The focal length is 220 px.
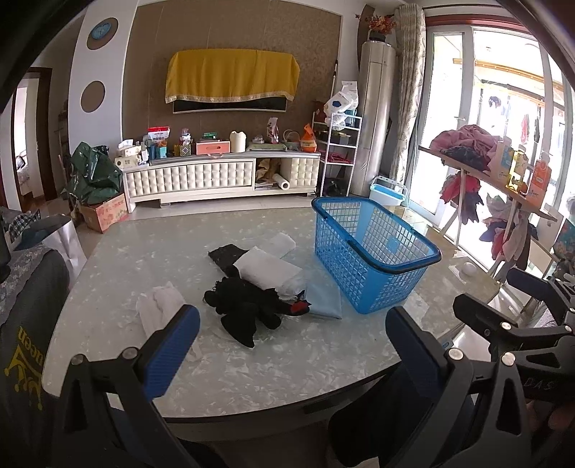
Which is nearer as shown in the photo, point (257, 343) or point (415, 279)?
point (257, 343)

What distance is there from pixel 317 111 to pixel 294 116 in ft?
0.70

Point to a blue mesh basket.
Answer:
[374,259]

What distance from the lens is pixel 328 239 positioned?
1.387 ft

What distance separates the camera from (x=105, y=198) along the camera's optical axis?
112.0 centimetres

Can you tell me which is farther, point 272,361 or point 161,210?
point 161,210

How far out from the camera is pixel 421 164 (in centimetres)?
181.9

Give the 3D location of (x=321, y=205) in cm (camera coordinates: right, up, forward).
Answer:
(6.7, 7.8, 47.0)

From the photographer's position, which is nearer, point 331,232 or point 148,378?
point 148,378

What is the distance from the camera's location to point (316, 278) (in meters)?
0.44

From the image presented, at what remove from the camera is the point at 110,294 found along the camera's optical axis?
32.2cm

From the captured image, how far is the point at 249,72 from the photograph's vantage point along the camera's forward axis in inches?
55.56

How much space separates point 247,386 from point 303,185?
5.903 feet

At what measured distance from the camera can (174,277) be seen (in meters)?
0.40

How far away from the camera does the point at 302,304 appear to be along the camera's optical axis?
32.2 cm

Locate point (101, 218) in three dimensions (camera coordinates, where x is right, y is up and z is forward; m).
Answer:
(-1.301, 0.160, 1.095)

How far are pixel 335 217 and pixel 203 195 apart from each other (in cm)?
139.7

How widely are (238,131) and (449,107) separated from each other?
1961 millimetres
